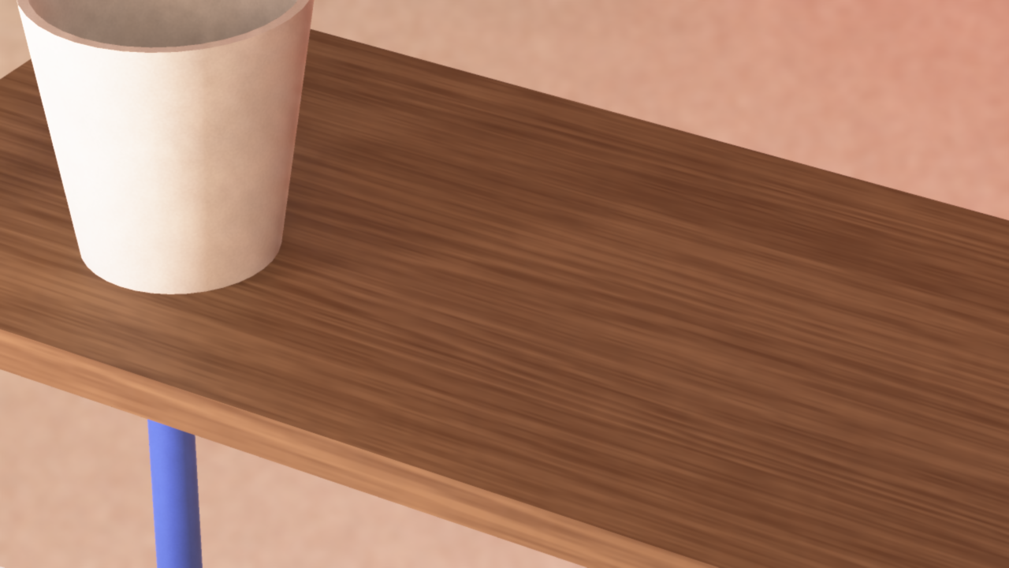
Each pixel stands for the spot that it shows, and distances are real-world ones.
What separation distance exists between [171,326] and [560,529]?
0.450ft

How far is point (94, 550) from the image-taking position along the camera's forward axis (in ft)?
8.171

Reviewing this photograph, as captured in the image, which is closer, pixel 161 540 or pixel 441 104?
pixel 441 104

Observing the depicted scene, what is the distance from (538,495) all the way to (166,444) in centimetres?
35.2

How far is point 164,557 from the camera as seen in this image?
1.268m

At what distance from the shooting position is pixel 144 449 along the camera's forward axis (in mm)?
2597

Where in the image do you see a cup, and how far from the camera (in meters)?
(173, 131), 0.961 meters

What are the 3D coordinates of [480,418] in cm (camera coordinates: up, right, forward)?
(-3.5, -0.6, 94.3)

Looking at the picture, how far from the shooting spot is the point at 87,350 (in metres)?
0.972

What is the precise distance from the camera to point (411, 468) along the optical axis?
3.033 feet

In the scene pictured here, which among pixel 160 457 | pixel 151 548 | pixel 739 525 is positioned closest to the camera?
pixel 739 525

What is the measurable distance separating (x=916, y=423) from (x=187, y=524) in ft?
1.279

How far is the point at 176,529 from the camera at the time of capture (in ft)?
4.135

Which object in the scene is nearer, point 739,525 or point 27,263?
point 739,525

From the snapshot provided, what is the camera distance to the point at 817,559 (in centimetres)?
88.8

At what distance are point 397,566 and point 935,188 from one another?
2.188ft

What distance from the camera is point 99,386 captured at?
97.1 centimetres

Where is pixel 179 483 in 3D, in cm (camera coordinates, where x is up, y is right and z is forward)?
(-6.9, -11.2, 125.1)
